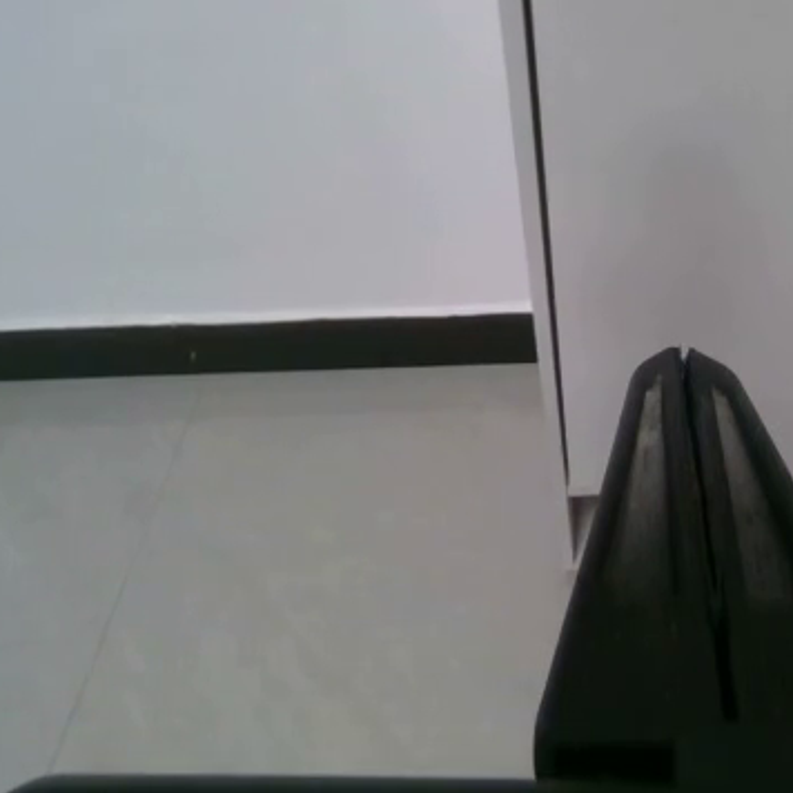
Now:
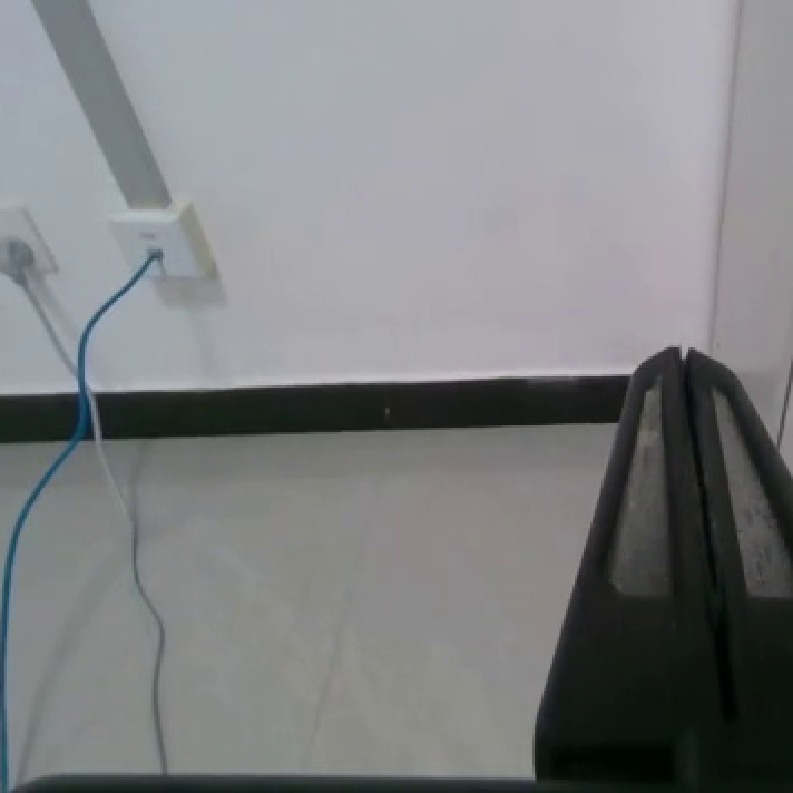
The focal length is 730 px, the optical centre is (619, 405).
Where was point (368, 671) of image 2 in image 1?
[128, 668]
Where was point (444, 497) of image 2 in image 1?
[245, 459]
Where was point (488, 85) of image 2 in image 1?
out of view
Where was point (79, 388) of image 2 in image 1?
out of view
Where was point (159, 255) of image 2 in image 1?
out of view
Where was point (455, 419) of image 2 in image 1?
[267, 366]
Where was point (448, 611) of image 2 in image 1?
[229, 597]
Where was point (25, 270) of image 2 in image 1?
out of view
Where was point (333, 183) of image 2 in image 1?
[34, 88]
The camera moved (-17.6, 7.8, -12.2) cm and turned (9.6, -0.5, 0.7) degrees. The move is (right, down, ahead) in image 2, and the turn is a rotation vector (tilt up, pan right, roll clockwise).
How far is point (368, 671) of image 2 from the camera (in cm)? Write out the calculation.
In image 1: (128, 668)
Lens distortion: small
Corrected for the turn = (128, 668) rotated by (-9.6, 0.5, -0.7) degrees = (103, 821)
Parallax in x = 103 - 368 = -265 px
Pixels from centre = 103 - 619 = -516 px
Depth = (focal length * move right - pixels from centre * move ahead) / parallax = (730 * (-17.6) - (-516) * (-12.2)) / (-265) = (-12848 - 6295.2) / (-265) = -19143.2 / (-265) = 72.2 cm
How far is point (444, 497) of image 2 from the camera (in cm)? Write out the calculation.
In image 1: (245, 459)
Lens distortion: small
Corrected for the turn = (245, 459) rotated by (-9.6, 0.5, -0.7) degrees = (244, 589)
Parallax in x = 244 - 444 = -200 px
Pixels from centre = 244 - 619 = -375 px
Depth = (focal length * move right - pixels from centre * move ahead) / parallax = (730 * (-17.6) - (-375) * (-12.2)) / (-200) = (-12848 - 4575) / (-200) = -17423 / (-200) = 87.1 cm
